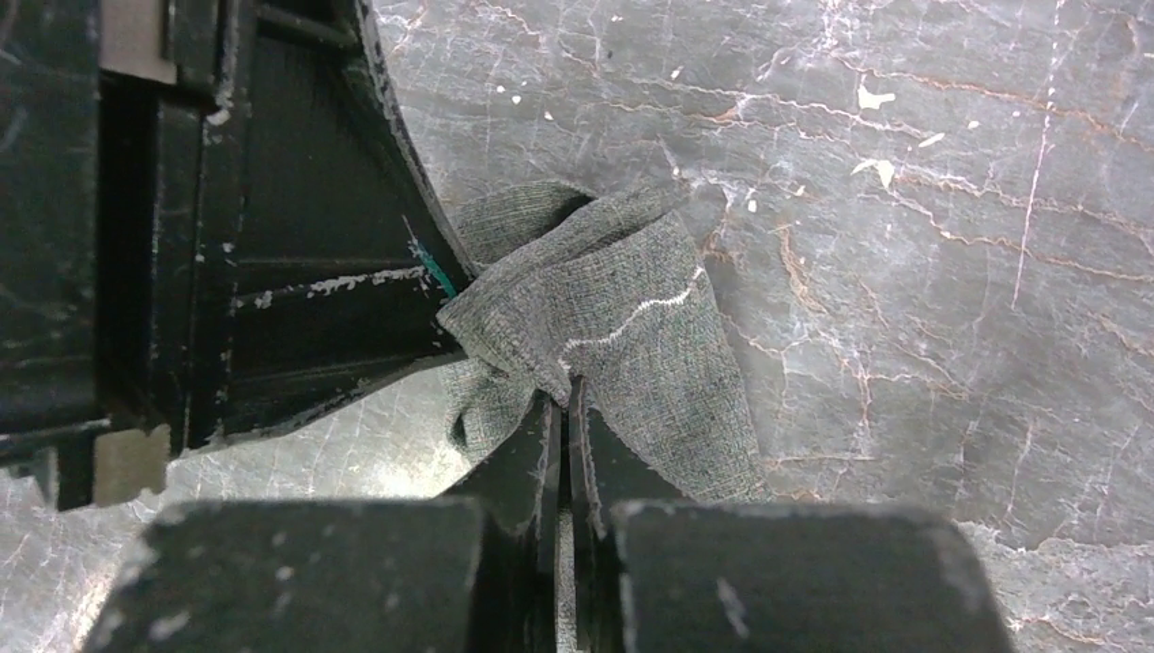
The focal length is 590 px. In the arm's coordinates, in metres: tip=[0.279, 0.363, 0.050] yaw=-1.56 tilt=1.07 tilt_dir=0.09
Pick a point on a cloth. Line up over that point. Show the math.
Cloth: pixel (587, 305)
Spot straight below the gripper: (586, 403)
Gap right in the image ≈ 0.006 m
Gap up in the image ≈ 0.022 m
Image right, in the arm's axes = (cos(yaw), sin(yaw)) = (cos(-1.56), sin(-1.56)) = (0.011, -1.000)
Image up, in the arm's axes = (-sin(yaw), cos(yaw)) = (1.000, 0.011)
Move = gap right × image right + gap up × image up = 0.006 × (0.011, -1.000) + 0.022 × (1.000, 0.011) = (0.022, -0.006) m
Goal = tip + move = (0.279, 0.363) + (0.022, -0.006) = (0.301, 0.357) m
Distance to move = √(0.022² + (-0.006)²) = 0.023 m
Lined up before the move (within 0.02 m)? 0.023 ≥ 0.02, so no
